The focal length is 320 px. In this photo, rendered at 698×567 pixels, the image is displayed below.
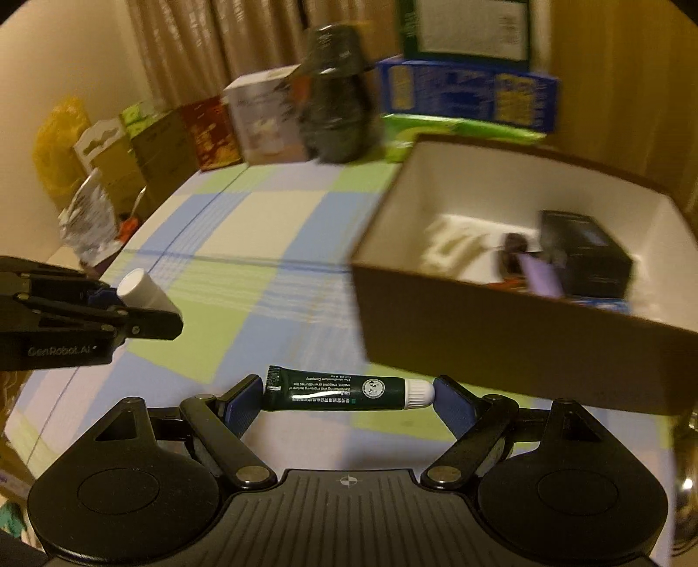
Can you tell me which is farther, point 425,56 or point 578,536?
point 425,56

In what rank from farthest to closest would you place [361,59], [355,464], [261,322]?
[361,59] → [261,322] → [355,464]

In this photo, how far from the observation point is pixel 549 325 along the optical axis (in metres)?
0.174

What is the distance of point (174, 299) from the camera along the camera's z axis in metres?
0.382

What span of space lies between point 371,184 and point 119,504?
51.0 centimetres

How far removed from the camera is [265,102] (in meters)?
0.494

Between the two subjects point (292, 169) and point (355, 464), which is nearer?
point (355, 464)

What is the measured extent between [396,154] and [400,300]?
397mm

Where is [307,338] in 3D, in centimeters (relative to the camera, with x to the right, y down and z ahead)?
(-3.9, 3.5, 31.5)

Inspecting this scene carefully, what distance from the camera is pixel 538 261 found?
0.964 feet

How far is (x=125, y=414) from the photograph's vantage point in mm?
72

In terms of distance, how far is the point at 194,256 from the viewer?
437mm

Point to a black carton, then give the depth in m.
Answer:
(585, 255), 0.237 m

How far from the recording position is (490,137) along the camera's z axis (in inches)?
16.30

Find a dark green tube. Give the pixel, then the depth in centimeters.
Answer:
[349,389], 13.4 centimeters

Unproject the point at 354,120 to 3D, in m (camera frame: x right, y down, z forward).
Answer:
(0.012, -0.301, 0.480)

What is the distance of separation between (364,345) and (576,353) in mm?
166

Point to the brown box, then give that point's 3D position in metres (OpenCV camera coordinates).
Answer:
(502,336), at (0.102, 0.022, 0.198)

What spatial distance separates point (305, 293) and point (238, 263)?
0.384 ft

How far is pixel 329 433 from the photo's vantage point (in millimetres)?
246
